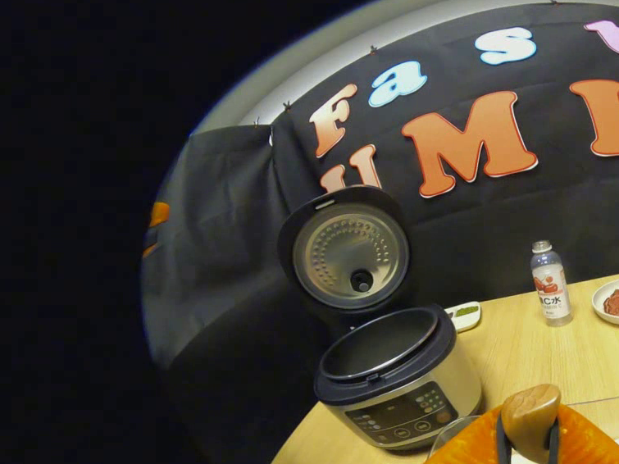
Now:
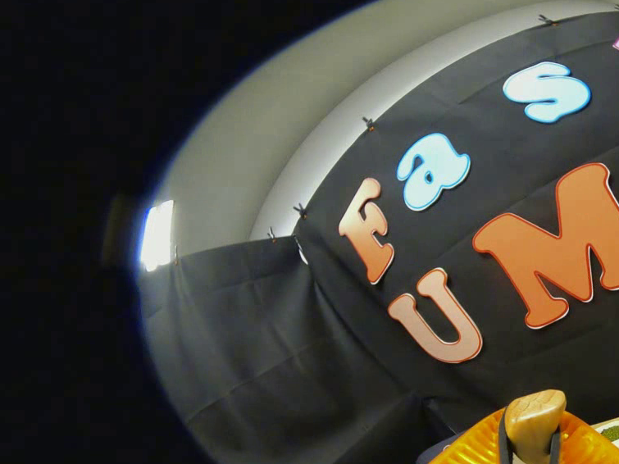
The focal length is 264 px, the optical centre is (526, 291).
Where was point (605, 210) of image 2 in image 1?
[503, 121]
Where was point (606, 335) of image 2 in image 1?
[476, 216]
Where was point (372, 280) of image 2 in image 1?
[318, 154]
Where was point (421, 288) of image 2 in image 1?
[353, 160]
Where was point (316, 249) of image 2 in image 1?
[283, 134]
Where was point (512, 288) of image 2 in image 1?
[417, 164]
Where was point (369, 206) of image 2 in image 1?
[341, 103]
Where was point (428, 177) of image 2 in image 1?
[392, 87]
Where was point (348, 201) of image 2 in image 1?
[328, 98]
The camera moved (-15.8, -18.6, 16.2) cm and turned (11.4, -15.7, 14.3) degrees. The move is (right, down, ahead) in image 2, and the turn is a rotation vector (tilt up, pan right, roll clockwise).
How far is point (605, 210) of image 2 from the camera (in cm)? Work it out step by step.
Match in image 1: (503, 121)
Lens distortion: too large to triangulate
Depth by eye ≈ 48.0 cm
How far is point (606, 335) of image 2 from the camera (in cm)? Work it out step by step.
Match in image 1: (476, 216)
Lens distortion: too large to triangulate
Depth by eye ≈ 56.7 cm
